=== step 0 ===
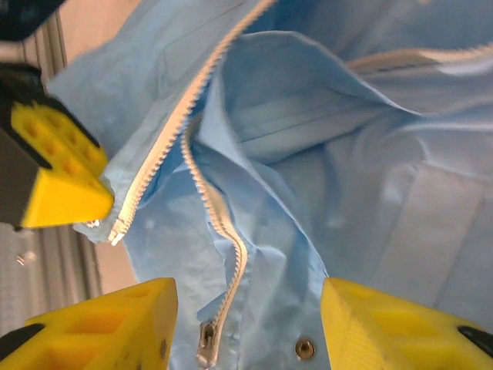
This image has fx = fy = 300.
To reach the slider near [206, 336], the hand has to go left.
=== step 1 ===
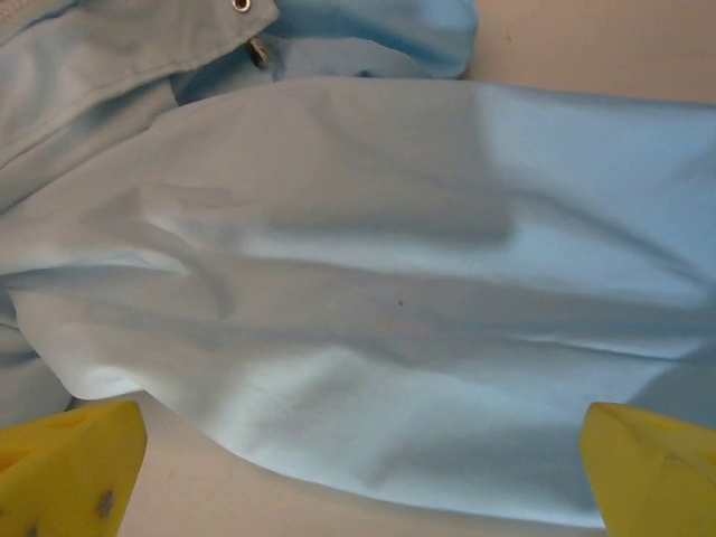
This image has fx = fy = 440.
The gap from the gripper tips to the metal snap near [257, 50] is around 256 millimeters.
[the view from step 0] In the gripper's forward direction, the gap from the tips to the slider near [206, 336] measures 49 millimeters.
